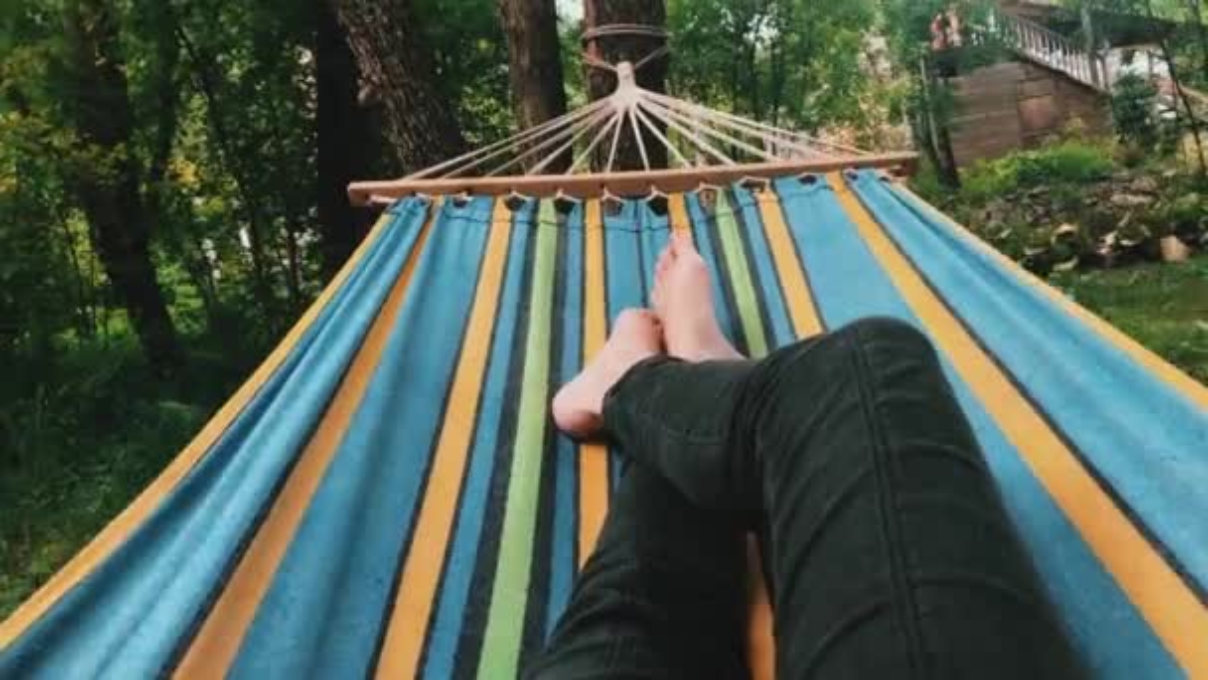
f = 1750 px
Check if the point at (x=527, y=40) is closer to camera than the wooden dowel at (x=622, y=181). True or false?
False
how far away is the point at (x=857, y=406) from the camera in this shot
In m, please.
Approximately 1.741 m
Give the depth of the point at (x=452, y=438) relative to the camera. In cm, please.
Approximately 234.2 cm
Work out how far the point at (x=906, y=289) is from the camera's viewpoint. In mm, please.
Approximately 2540 mm
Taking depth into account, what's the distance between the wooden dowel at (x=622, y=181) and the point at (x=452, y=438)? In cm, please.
Approximately 87.5 cm
